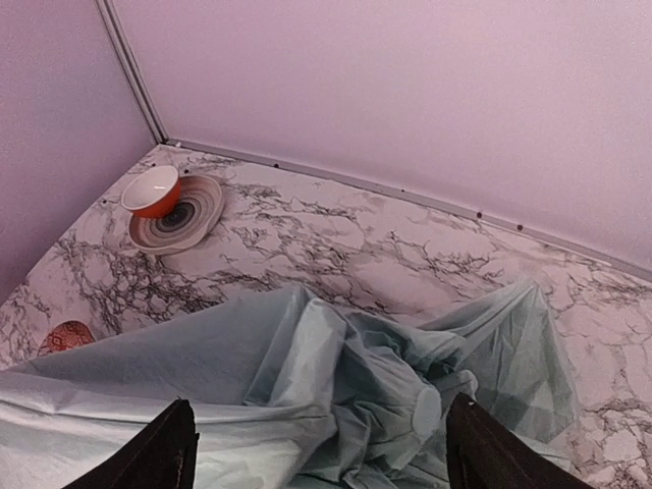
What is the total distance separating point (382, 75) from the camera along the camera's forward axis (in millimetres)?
446

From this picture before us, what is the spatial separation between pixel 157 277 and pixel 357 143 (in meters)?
0.39

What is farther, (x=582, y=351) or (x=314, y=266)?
(x=314, y=266)

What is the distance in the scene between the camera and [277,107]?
23.25 inches

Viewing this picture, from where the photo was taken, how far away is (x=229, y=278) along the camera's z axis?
0.49 metres

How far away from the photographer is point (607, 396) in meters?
0.29

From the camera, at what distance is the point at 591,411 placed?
286 millimetres

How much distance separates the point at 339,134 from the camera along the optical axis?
1.861ft

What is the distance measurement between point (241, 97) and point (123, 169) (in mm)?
412

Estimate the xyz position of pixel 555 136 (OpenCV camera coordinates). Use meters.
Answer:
(0.306, -0.136, 0.367)

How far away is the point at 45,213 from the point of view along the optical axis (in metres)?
0.62

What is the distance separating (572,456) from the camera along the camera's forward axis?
0.26 metres

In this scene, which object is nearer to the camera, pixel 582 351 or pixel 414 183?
pixel 582 351

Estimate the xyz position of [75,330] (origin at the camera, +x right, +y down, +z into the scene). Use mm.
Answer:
(-347, 127, 412)

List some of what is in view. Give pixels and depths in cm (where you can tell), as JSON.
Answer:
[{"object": "striped plate", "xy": [194, 219], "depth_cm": 57.7}, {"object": "orange bowl", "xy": [153, 191]}]

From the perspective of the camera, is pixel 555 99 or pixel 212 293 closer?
pixel 555 99

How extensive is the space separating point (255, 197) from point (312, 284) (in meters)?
0.22

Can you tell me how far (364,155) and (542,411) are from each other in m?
0.46
